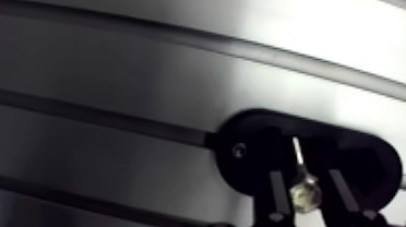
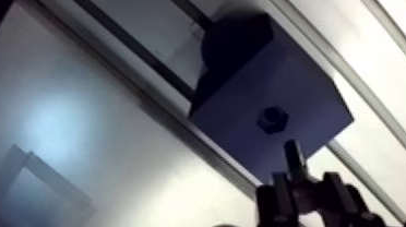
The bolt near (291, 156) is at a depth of 19 centimetres.
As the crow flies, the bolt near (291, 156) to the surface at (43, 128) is 23 centimetres.
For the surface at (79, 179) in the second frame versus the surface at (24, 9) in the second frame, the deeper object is the surface at (79, 179) in the second frame.
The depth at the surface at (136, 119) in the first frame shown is 22 centimetres.
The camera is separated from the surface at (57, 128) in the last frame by 34 centimetres.
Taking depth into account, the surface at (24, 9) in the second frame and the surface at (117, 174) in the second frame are 16 centimetres apart.
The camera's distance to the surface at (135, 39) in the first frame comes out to 21 centimetres.
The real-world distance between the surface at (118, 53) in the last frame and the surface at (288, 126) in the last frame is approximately 15 centimetres.
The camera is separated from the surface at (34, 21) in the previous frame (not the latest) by 21 centimetres.
